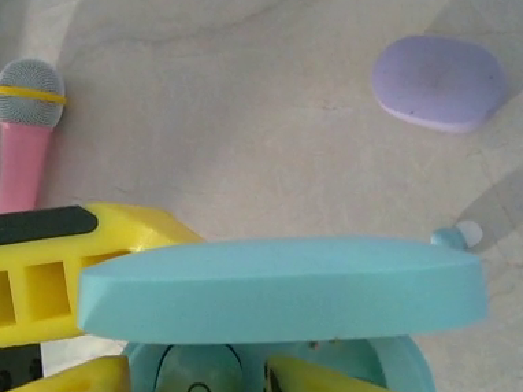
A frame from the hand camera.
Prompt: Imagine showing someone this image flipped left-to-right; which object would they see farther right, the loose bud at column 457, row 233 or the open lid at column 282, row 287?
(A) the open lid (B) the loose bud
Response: (A)

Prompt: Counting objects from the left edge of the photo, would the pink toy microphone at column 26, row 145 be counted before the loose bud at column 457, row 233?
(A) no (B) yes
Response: (B)

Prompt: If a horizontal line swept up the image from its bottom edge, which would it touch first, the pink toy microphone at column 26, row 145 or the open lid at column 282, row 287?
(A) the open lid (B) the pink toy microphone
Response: (A)

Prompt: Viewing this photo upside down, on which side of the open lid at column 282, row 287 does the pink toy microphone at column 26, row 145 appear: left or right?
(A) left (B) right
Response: (B)

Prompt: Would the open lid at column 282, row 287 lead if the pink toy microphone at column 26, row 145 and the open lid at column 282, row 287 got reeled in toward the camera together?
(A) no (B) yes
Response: (B)

